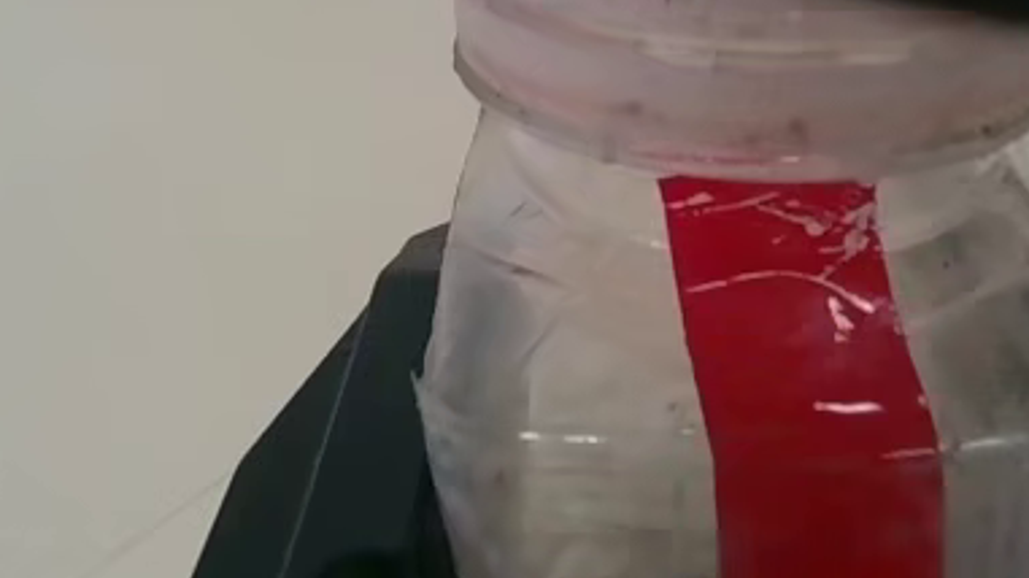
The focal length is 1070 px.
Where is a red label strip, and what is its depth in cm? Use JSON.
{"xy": [854, 533], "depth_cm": 5.8}
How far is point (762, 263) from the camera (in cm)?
6.1
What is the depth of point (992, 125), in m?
0.06
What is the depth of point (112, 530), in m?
0.23
